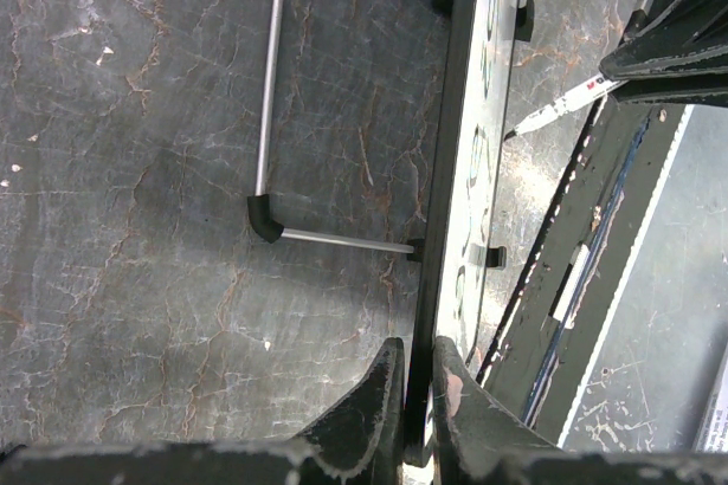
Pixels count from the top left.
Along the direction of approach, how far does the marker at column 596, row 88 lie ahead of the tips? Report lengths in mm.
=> about 149 mm
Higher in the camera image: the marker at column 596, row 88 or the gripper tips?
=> the marker at column 596, row 88
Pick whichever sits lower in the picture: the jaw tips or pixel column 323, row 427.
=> pixel column 323, row 427
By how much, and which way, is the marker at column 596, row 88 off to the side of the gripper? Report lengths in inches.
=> 3.4 in right
